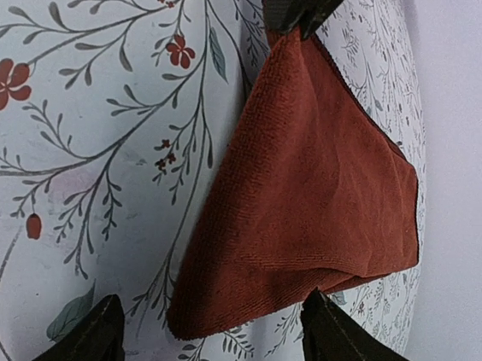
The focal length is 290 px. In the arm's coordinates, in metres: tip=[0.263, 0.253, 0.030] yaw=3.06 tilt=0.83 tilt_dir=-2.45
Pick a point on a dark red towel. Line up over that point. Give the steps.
Dark red towel: at (309, 208)
Where the gripper would land: (187, 296)
Gap right in the image: about 0.076 m
Gap up in the image: about 0.030 m
Image right, in the arm's axes = (cos(yaw), sin(yaw)) = (cos(3.06), sin(3.06)) = (-0.997, 0.082)
Image up, in the arm's axes = (-sin(yaw), cos(yaw)) = (-0.082, -0.997)
Move = gap right * image right + gap up * image up = 0.076 * (-0.997, 0.082) + 0.030 * (-0.082, -0.997) = (-0.078, -0.024) m
New position = tip + move = (0.263, 0.253) + (-0.078, -0.024) = (0.185, 0.229) m
Distance to move = sqrt((-0.078)^2 + (-0.024)^2) = 0.082 m
Lined up to begin with (within 0.02 m)? 0.082 >= 0.02, so no
